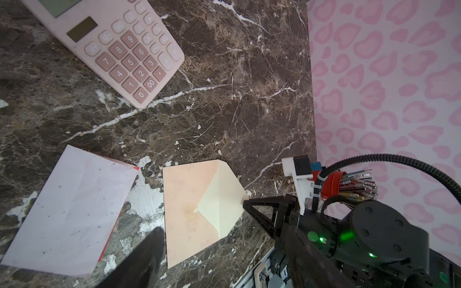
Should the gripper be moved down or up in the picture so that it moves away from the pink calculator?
down
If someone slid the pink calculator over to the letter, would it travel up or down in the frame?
down
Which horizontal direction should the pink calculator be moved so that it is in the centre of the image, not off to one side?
right
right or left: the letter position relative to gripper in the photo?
left
